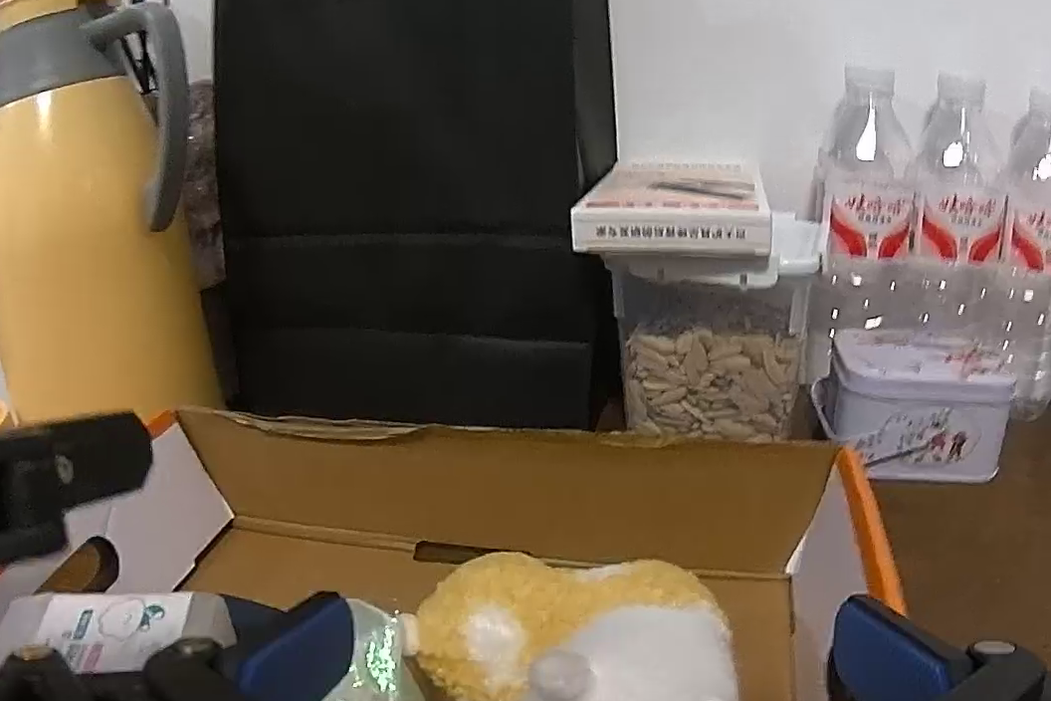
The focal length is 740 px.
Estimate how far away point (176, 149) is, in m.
0.319
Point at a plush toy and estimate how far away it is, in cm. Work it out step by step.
Pixel: (504, 607)
Opposite edges: (419, 663), (679, 567)
Span in the image = sqrt((679 - 419)^2 + (663 - 567)^2) = 277 px
True span ≈ 9.0 cm
Depth = focal length * true span / span in the image = 740 * 9.0 / 277 = 24.0 cm
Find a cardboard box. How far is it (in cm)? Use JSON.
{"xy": [272, 513], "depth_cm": 35.6}
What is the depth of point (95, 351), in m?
0.335
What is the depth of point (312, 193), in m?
0.424
